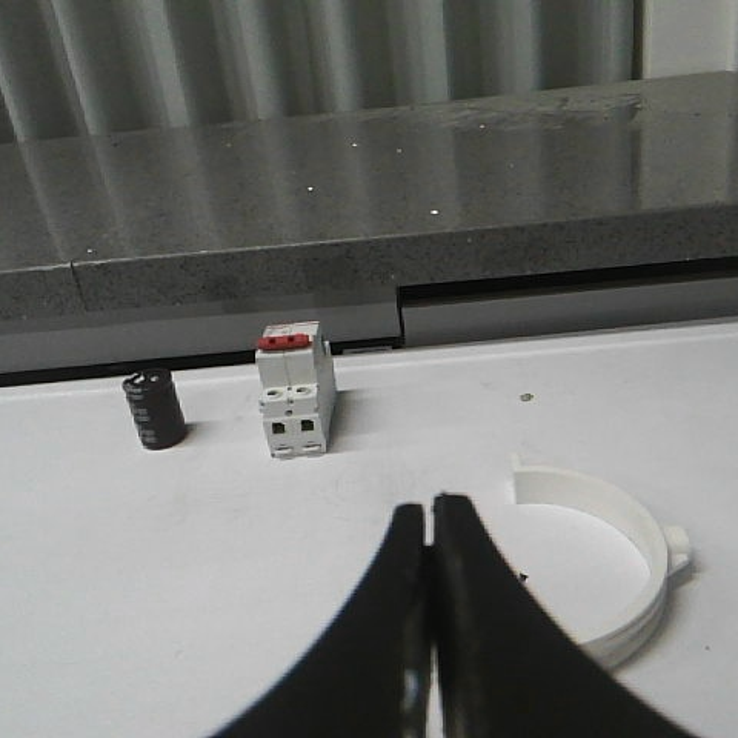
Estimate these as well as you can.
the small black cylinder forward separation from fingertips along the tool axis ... 33.9 cm
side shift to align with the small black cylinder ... left 17.6 cm
